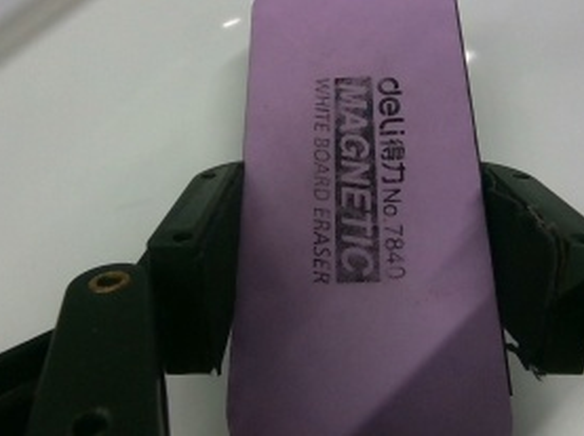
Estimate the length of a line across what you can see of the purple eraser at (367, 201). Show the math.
Actual size ≈ 4.5 cm
Edge pixels: (243, 201), (481, 201)
Size in the image = 481 - 243 = 238 px
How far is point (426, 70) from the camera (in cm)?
9.4
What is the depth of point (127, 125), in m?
0.14
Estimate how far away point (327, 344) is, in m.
0.08
